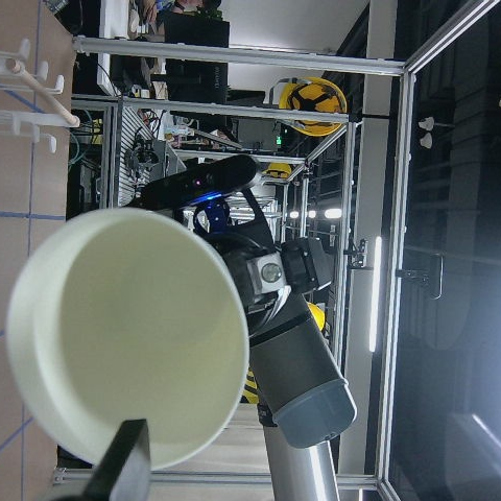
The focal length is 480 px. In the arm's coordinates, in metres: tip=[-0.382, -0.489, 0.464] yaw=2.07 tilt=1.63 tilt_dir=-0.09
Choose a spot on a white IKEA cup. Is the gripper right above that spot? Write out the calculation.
White IKEA cup: pixel (127, 328)
Spot straight below the gripper: (51, 415)
Gap right in the picture ≈ -0.007 m, after correcting for the viewing angle (in raw pixels, the point is right of the landing spot)
Gap up in the picture ≈ -0.045 m, after correcting for the viewing angle (in raw pixels, the point is above the landing spot)
Picture right, in the arm's axes = (cos(yaw), sin(yaw)) = (cos(2.07), sin(2.07)) = (-0.479, 0.878)
Picture up, in the arm's axes = (-sin(yaw), cos(yaw)) = (-0.878, -0.479)
Move = gap right × picture right + gap up × picture up = -0.007 × (-0.479, 0.878) + (-0.045) × (-0.878, -0.479) = (0.043, 0.015) m
New position = tip + move = (-0.382, -0.489) + (0.043, 0.015) = (-0.339, -0.474) m
Distance to move = √(0.043² + 0.015²) = 0.046 m
Lined up (within 0.02 m)? 0.046 ≥ 0.02, so no
